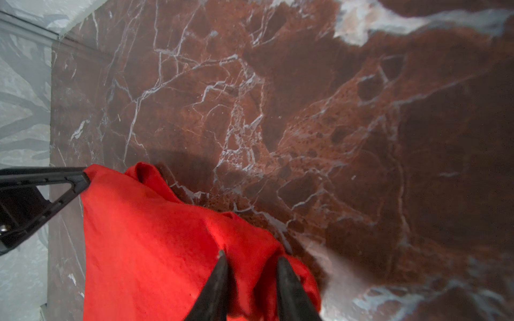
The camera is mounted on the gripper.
The red cloth @ (156, 240) sideways from the fingers: how far?
left by 65 millimeters
